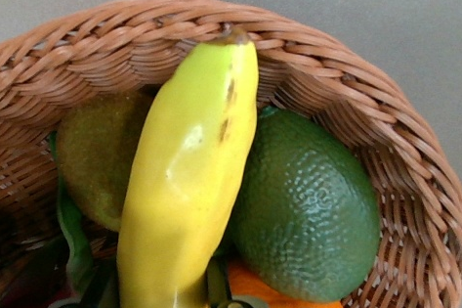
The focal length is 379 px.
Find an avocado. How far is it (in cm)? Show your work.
Position in the image: (307, 202)
Edge pixels: (286, 295), (332, 136)
Size in pixels = √((332 − 286)² + (295 − 136)²) = 166 px
True size ≈ 6.8 cm
Depth = focal length × true size ÷ size in pixels = 379 × 6.8 ÷ 166 = 15.5 cm
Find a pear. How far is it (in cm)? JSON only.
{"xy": [102, 159], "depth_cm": 15.9}
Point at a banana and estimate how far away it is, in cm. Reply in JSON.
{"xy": [184, 198], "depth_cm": 12.4}
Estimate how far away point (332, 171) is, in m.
0.14
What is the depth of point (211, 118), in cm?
11.8
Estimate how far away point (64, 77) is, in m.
0.15
